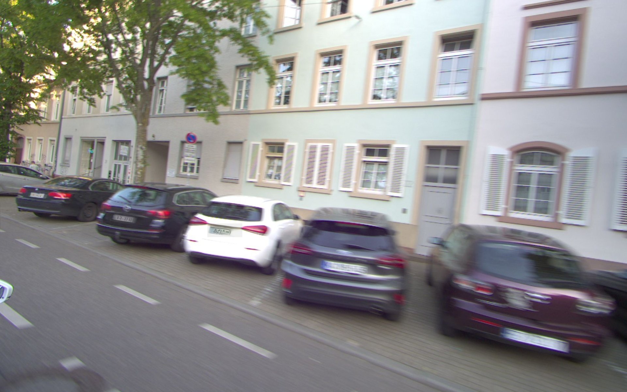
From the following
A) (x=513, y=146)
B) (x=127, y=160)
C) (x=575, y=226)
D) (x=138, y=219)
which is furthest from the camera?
(x=127, y=160)

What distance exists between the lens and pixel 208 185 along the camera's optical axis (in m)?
14.8

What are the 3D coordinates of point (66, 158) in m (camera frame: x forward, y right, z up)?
(22.95, -17.73, 3.20)

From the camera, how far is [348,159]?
1117 cm

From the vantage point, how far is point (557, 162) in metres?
8.38

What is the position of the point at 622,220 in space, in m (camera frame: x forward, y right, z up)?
(7.46, 7.11, -0.36)

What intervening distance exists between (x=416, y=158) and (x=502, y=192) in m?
2.56

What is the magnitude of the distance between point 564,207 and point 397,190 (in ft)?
13.9

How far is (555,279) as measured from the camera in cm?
365

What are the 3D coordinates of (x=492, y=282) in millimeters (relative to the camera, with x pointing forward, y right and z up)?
(3692, 2039, -855)

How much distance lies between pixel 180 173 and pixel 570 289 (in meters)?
16.0

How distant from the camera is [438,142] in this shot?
31.7ft

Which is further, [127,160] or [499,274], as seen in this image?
[127,160]

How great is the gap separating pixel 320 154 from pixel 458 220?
512 centimetres

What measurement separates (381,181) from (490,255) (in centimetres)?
660

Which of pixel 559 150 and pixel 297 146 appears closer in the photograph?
pixel 559 150

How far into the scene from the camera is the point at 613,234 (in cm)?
760

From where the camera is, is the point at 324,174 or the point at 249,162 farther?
the point at 249,162

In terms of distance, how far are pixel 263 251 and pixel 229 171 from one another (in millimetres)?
9131

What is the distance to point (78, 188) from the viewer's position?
9.86m

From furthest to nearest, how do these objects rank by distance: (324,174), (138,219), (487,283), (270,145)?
(270,145) > (324,174) > (138,219) > (487,283)

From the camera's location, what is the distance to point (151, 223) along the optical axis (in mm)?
6678

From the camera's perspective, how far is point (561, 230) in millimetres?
8104
